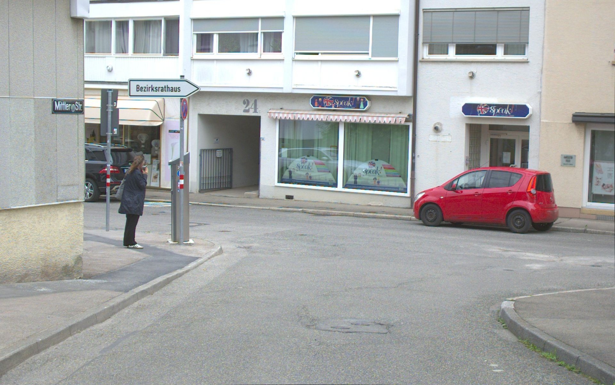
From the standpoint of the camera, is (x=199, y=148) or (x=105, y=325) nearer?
(x=105, y=325)

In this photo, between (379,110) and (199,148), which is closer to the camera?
(379,110)

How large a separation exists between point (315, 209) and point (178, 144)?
6.58 metres

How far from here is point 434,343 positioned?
10895 millimetres

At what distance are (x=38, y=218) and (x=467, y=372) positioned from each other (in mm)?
6015

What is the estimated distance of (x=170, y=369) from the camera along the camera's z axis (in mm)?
8630

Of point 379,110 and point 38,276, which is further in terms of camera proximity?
point 379,110

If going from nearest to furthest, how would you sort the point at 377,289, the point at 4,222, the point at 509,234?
1. the point at 4,222
2. the point at 377,289
3. the point at 509,234

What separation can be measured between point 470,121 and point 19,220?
20247 mm

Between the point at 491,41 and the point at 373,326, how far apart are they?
65.6 ft

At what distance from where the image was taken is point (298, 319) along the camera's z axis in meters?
12.0

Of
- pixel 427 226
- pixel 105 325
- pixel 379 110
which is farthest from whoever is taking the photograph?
pixel 379 110

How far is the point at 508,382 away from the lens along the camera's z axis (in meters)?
8.69

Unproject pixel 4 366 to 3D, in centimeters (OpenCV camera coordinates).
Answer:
(-222, 130, 810)

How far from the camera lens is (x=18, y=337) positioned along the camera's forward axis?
9311mm

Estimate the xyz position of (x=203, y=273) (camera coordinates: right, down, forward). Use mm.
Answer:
(-1592, 1317, 17182)

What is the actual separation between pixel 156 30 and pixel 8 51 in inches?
998

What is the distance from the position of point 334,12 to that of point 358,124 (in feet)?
11.1

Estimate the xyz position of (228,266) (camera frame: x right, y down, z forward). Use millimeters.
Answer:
(-1283, 1299, 18413)

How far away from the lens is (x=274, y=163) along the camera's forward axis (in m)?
34.8

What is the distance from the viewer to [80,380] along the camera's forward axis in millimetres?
8175

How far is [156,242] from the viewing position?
22.6 meters

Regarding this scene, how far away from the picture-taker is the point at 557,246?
78.0 feet
